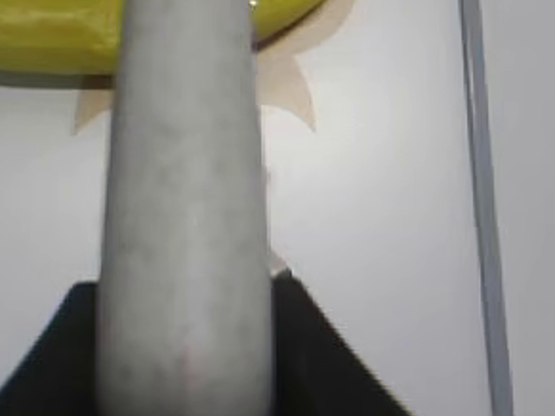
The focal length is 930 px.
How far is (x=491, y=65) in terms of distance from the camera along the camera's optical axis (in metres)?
0.349

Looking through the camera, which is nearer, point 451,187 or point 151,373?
point 151,373

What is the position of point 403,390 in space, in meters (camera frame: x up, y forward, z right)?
(-0.064, 0.338, 0.044)

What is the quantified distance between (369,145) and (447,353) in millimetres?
78

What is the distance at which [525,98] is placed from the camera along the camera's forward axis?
35.0 cm

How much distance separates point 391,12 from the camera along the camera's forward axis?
34.6cm

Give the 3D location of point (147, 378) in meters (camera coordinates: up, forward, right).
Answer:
(-0.017, 0.094, -0.013)

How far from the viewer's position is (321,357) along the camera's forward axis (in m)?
0.100

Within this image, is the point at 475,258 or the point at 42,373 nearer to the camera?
the point at 42,373

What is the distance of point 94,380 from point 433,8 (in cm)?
27.6

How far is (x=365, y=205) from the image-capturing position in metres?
0.340

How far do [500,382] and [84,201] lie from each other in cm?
16.0

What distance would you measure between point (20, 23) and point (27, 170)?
5.5cm

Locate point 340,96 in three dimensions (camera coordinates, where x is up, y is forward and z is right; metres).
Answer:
(0.041, 0.342, 0.023)

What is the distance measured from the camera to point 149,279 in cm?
9.8

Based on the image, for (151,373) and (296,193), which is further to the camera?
(296,193)

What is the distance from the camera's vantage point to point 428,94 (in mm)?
346

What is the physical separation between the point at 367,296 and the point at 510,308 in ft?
0.169

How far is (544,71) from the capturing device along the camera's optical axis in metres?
0.351

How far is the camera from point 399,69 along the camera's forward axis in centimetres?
34.5

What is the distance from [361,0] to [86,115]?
4.29 inches
